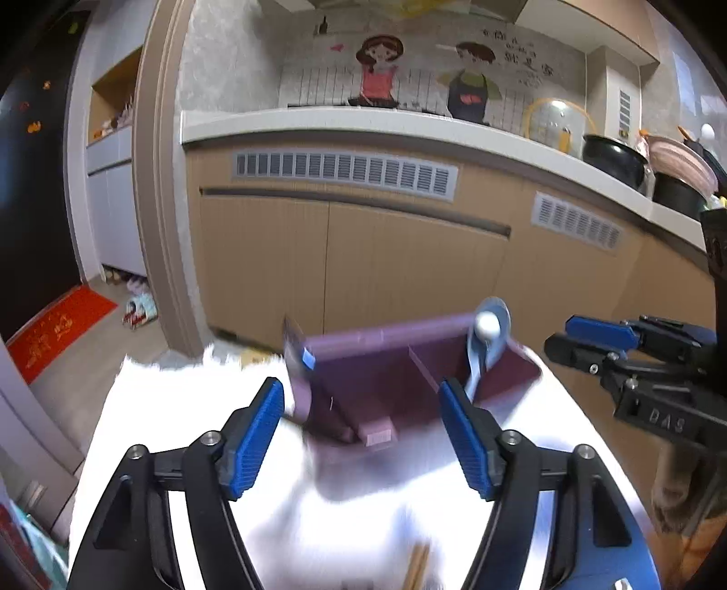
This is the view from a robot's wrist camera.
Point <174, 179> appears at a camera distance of sixty-five centimetres.
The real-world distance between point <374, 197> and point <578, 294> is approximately sixty centimetres.
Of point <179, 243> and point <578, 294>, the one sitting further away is point <179, 243>.
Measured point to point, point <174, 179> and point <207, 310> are fifty-two centimetres apart.
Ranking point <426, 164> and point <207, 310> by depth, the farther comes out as point <207, 310>.
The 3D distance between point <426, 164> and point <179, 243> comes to seventy-eight centimetres.
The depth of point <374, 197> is sixty-two centimetres.
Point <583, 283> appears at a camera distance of fifty-seven centimetres.
